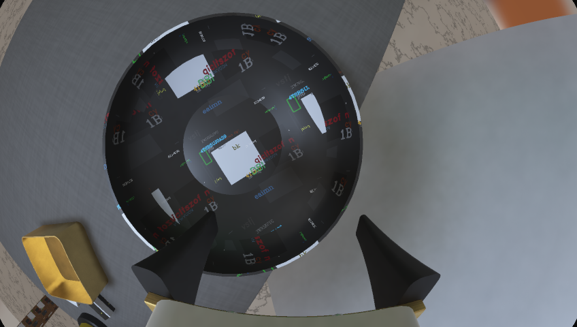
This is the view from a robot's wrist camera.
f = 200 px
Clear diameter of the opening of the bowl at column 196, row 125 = 22 cm
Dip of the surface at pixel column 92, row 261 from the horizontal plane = 90°
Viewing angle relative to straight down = 15°
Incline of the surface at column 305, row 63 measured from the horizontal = 63°
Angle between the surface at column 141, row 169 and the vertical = 42°
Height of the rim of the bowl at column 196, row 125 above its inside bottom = 7 cm
